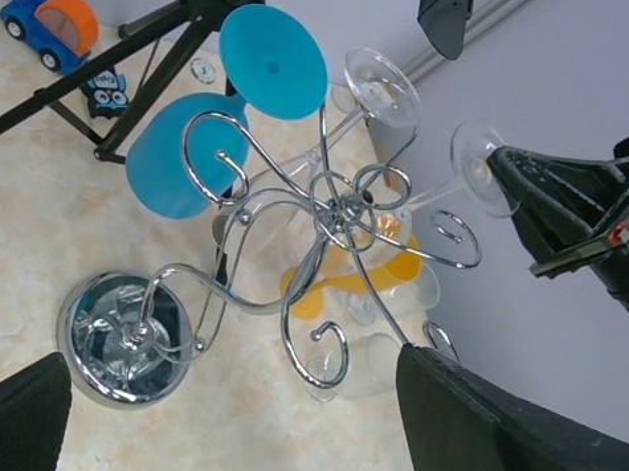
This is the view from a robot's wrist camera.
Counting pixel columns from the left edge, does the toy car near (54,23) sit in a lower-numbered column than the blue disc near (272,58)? yes
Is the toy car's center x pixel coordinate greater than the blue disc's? no
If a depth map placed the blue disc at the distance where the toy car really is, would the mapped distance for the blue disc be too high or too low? too high
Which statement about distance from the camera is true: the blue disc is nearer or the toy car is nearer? the blue disc is nearer
